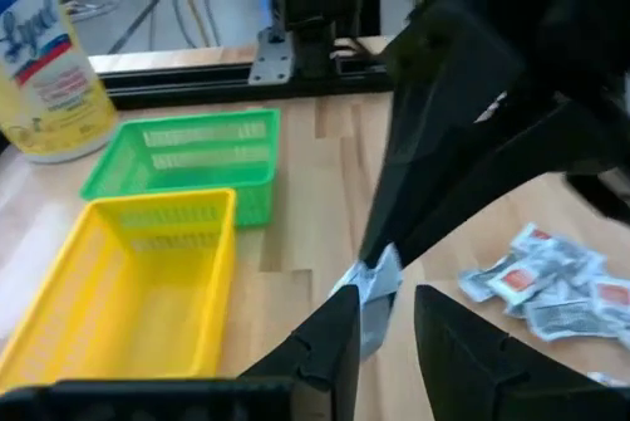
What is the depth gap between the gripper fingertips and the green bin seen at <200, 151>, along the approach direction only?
31.4 centimetres forward.
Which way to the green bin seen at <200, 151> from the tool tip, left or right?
That's left.
